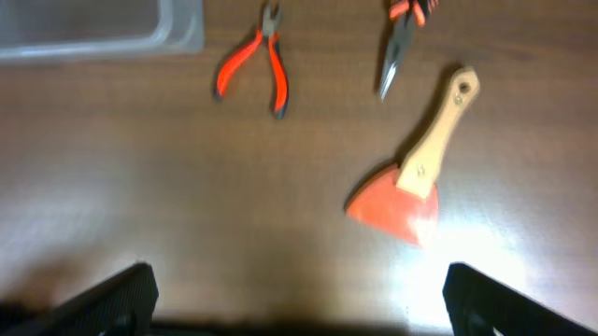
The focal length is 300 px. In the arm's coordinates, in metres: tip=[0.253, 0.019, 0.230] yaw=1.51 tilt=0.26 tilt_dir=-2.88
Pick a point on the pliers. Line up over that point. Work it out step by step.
Pliers: at (266, 35)
Going straight down, the gripper lands at: (316, 158)
Gap right in the picture: about -0.051 m
Gap up in the picture: about 0.124 m
Picture right, in the arm's axes = (cos(yaw), sin(yaw)) = (cos(1.51), sin(1.51)) = (0.061, 0.998)
Picture up, in the arm's axes = (-sin(yaw), cos(yaw)) = (-0.998, 0.061)
Move = gap right * picture right + gap up * picture up = -0.051 * (0.061, 0.998) + 0.124 * (-0.998, 0.061) = (-0.127, -0.043) m
Goal = tip + move = (0.253, 0.019) + (-0.127, -0.043) = (0.126, -0.024) m
Distance to move = sqrt((-0.127)^2 + (-0.043)^2) = 0.134 m
Already lined up (within 0.02 m)? 0.134 >= 0.02, so no
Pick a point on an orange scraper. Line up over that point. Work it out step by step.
Orange scraper: at (393, 204)
Going straight down, the gripper lands at: (316, 158)
Gap right in the picture: about 0.085 m
Gap up in the picture: about -0.048 m
Picture right, in the arm's axes = (cos(yaw), sin(yaw)) = (cos(1.51), sin(1.51)) = (0.061, 0.998)
Picture up, in the arm's axes = (-sin(yaw), cos(yaw)) = (-0.998, 0.061)
Move = gap right * picture right + gap up * picture up = 0.085 * (0.061, 0.998) + (-0.048) * (-0.998, 0.061) = (0.053, 0.082) m
Goal = tip + move = (0.253, 0.019) + (0.053, 0.082) = (0.306, 0.101) m
Distance to move = sqrt(0.053^2 + 0.082^2) = 0.098 m
Already lined up (within 0.02 m)? 0.098 >= 0.02, so no
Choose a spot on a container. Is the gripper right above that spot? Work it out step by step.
Container: at (52, 29)
Going straight down, the gripper lands at: (316, 158)
Gap right in the picture: about -0.290 m
Gap up in the picture: about 0.137 m
Picture right, in the arm's axes = (cos(yaw), sin(yaw)) = (cos(1.51), sin(1.51)) = (0.061, 0.998)
Picture up, in the arm's axes = (-sin(yaw), cos(yaw)) = (-0.998, 0.061)
Move = gap right * picture right + gap up * picture up = -0.290 * (0.061, 0.998) + 0.137 * (-0.998, 0.061) = (-0.154, -0.281) m
Goal = tip + move = (0.253, 0.019) + (-0.154, -0.281) = (0.099, -0.262) m
Distance to move = sqrt((-0.154)^2 + (-0.281)^2) = 0.320 m
Lined up (within 0.02 m)? 0.320 >= 0.02, so no
